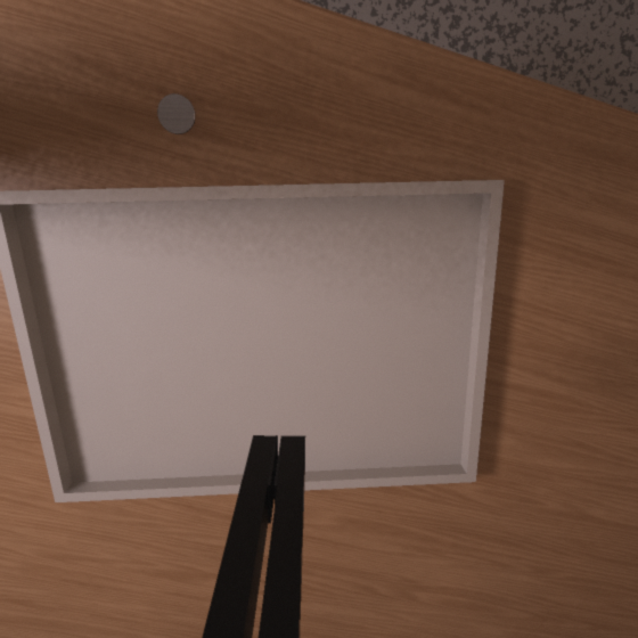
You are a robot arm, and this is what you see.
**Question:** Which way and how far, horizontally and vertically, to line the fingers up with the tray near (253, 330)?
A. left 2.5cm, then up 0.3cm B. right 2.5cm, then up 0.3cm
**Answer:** A

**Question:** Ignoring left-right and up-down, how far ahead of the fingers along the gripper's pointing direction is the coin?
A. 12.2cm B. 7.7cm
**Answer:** A

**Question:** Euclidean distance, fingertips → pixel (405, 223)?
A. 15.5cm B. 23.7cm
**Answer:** A

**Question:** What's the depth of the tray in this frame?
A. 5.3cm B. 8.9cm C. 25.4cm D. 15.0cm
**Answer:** C

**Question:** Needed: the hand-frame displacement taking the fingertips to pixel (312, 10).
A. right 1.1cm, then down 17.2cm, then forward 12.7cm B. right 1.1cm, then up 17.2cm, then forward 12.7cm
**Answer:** B

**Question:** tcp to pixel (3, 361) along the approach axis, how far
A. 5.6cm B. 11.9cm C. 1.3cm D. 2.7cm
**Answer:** B

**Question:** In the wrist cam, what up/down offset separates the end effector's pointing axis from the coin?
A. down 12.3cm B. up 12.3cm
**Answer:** B

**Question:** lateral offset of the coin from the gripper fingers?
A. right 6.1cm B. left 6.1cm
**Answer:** B

